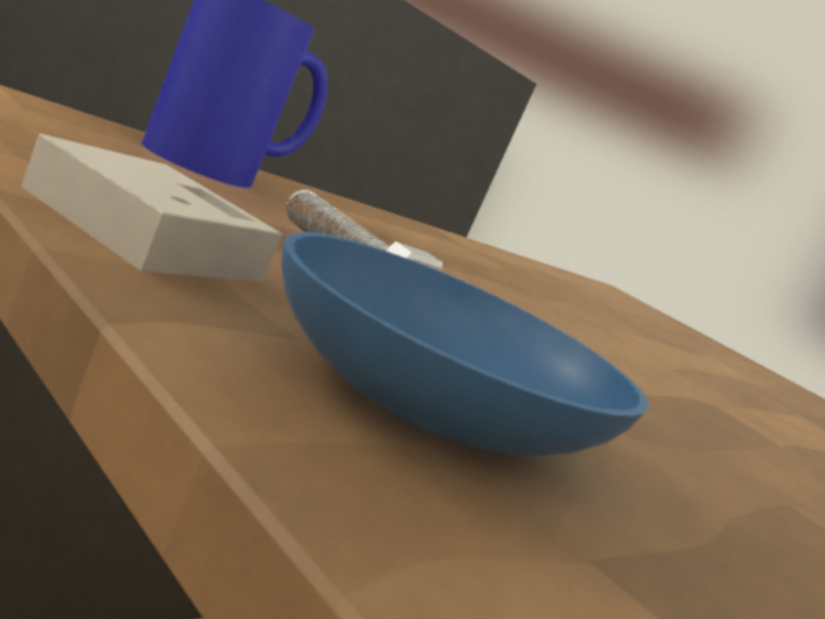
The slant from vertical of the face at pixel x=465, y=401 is 29°.
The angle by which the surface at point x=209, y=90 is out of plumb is 0°.
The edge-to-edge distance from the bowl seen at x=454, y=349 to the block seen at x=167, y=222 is 3.1cm.
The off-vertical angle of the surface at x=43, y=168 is 0°.
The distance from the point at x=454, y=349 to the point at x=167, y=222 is 11.3cm.
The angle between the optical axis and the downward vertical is 78°.
